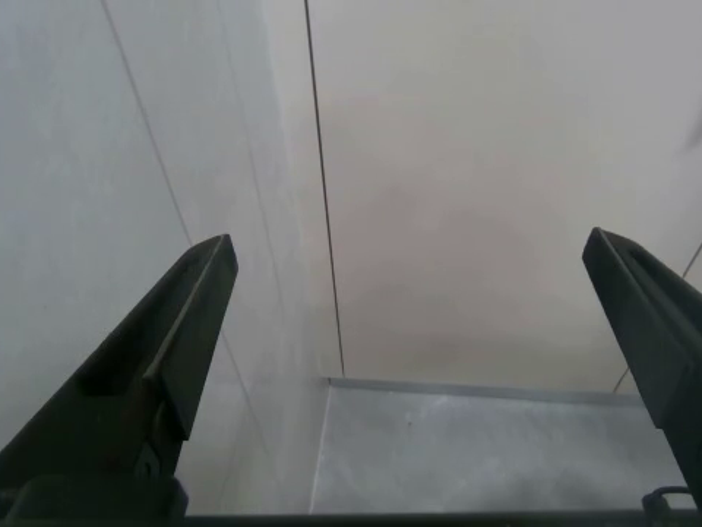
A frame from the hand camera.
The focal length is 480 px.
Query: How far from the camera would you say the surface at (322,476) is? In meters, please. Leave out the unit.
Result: 0.691
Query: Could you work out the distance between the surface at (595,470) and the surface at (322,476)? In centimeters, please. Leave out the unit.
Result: 41.2
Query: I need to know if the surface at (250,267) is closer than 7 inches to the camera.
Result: No.
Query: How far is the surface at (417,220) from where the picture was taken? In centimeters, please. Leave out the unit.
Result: 49.6
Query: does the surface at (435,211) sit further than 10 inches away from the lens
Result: Yes.
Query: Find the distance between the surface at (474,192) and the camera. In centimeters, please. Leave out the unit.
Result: 45.8
